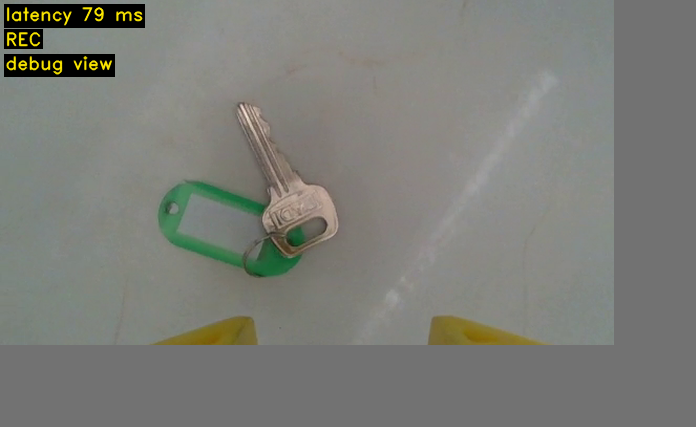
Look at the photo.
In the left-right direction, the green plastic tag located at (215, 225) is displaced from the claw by 1.7 inches to the left.
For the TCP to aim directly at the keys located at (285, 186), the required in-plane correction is 0.7 inches to the left and 0.4 inches up.
